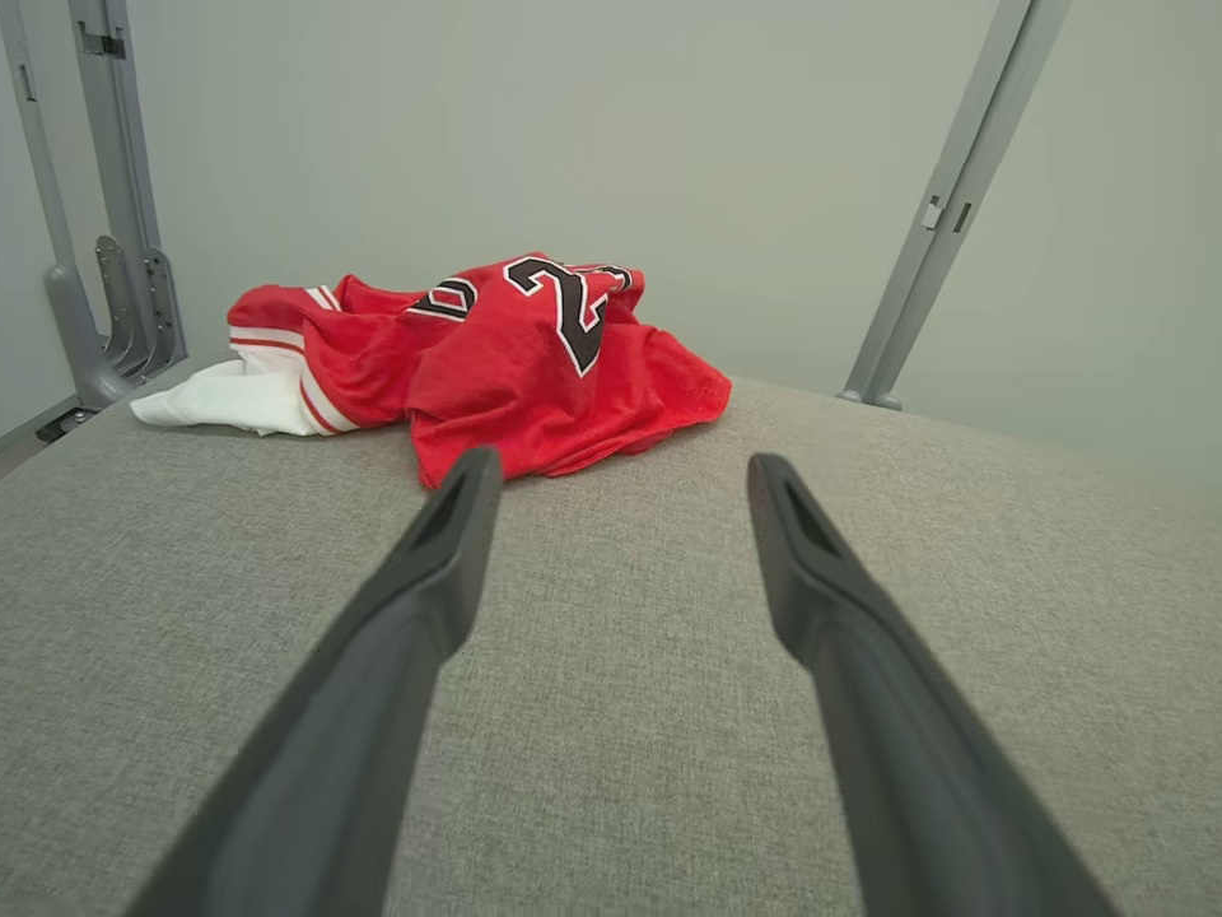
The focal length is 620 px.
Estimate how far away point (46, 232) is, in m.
0.61
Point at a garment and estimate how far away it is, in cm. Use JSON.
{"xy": [511, 358], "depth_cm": 28.9}
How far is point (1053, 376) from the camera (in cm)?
75.0
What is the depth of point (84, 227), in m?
0.66
